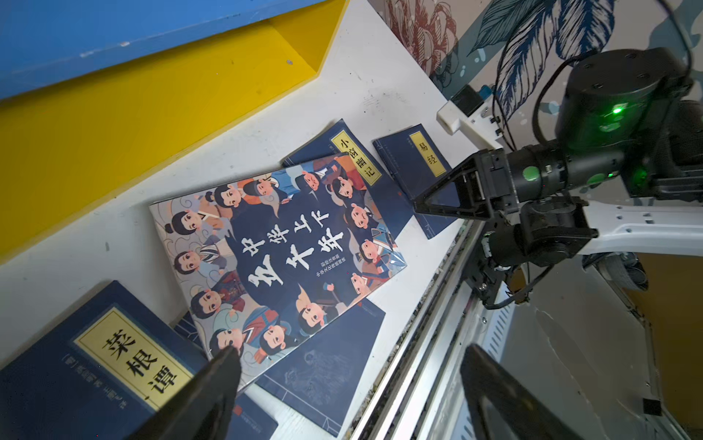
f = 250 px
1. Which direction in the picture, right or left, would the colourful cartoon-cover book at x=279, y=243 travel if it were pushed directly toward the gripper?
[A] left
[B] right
[B] right
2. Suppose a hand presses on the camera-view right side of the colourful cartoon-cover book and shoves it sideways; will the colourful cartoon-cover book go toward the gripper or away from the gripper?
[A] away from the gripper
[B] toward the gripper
[A] away from the gripper
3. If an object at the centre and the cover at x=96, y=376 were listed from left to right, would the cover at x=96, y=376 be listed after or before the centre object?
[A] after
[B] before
[B] before
